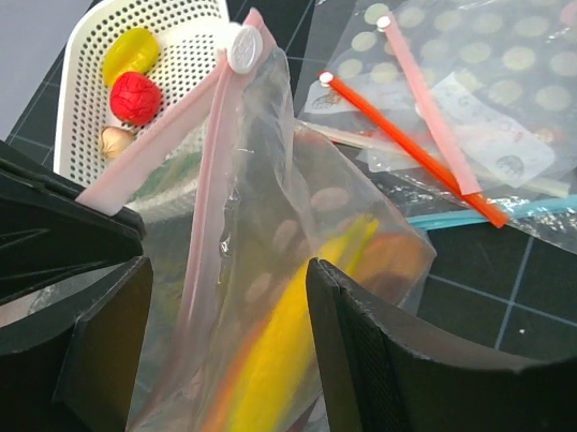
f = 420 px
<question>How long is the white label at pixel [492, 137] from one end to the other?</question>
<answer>Roughly 130 millimetres</answer>
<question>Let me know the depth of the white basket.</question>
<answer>Roughly 592 millimetres</answer>
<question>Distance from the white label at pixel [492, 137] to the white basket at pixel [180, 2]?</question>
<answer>Roughly 441 millimetres</answer>
